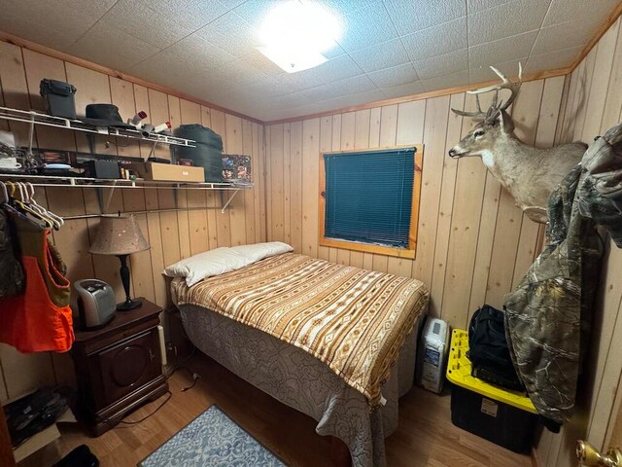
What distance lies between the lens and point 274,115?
2744 millimetres

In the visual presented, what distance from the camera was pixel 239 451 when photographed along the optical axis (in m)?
1.51

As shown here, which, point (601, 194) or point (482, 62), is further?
point (482, 62)

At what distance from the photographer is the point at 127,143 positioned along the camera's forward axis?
6.31ft

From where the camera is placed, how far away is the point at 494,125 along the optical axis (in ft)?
5.55

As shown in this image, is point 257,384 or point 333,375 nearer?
point 333,375

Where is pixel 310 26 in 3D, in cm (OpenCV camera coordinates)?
(0, -107, 130)

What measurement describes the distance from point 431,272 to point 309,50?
6.44 ft

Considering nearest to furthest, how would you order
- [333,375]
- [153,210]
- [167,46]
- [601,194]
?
[601,194]
[333,375]
[167,46]
[153,210]

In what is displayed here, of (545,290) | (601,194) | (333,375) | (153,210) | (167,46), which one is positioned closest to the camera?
(601,194)

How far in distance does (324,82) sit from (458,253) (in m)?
1.77

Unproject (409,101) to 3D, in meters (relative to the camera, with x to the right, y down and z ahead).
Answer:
(0.85, -1.14, 2.16)

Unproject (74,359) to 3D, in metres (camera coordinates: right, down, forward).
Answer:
(-1.50, 0.80, 1.58)

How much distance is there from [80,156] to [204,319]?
4.58ft

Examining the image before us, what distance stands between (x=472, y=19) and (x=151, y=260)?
2.66 meters

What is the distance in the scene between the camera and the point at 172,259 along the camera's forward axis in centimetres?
228

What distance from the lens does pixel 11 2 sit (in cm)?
112

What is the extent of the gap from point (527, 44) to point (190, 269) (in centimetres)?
266

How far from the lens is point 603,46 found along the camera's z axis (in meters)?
1.24

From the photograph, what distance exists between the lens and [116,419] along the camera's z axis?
1625 millimetres

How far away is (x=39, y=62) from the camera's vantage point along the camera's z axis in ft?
4.92

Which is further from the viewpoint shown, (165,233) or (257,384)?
(165,233)

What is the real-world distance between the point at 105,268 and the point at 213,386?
4.07 ft
